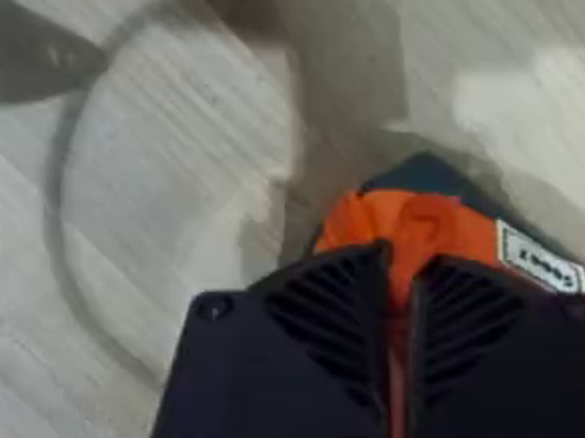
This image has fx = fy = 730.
Of the point at [345, 39] and the point at [43, 427], the shallower in depth is the point at [345, 39].
Comparing the point at [457, 189] and the point at [525, 359], the smaller distance from the camera belongs to the point at [525, 359].
In camera coordinates, the point at [197, 363] has a depth of 15.1 cm.
The picture puts the point at [507, 283] at a depth of 16.4 cm.
The distance between the lens and the point at [179, 425] is 13.7 cm.
